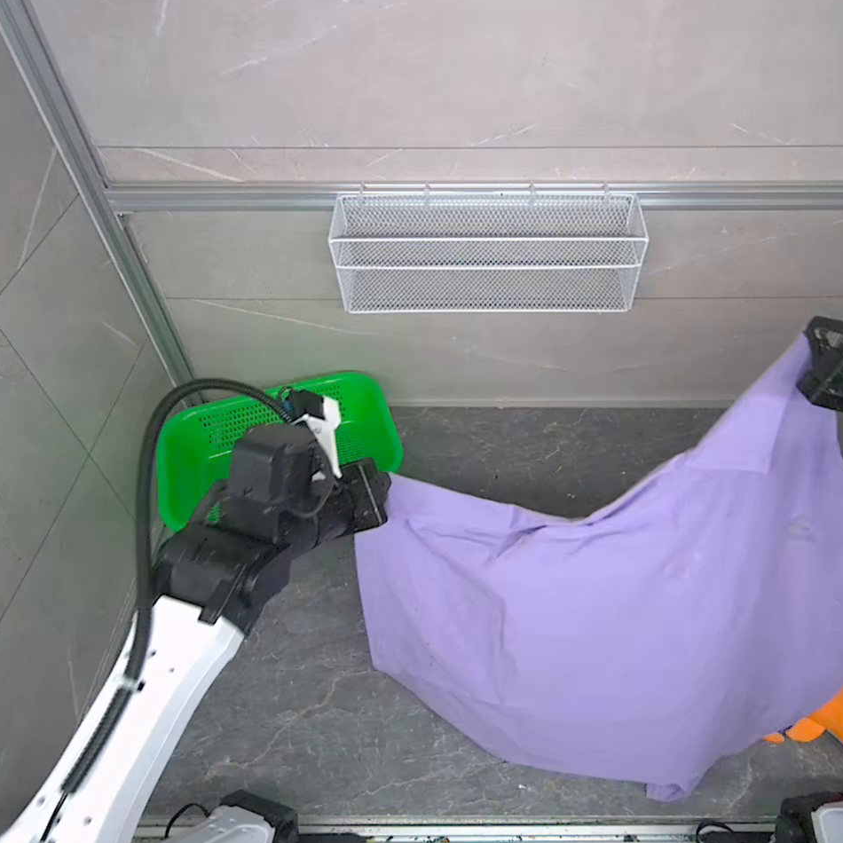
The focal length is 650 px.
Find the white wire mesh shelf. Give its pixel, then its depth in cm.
(376, 262), 89.7 cm
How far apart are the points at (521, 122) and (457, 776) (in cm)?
85.9
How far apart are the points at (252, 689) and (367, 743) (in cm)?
18.1
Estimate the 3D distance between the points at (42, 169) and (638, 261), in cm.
79.3
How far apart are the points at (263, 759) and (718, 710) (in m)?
0.569
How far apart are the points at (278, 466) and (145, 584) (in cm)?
12.5
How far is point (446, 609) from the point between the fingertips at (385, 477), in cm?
16.7
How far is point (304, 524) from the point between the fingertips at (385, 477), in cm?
17.1
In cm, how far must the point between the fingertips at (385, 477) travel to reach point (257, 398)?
18.5
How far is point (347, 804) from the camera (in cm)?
80.0
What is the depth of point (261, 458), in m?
0.491
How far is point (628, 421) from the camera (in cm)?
121.5
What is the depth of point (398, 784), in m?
0.812
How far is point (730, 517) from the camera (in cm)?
69.1
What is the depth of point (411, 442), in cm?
119.7
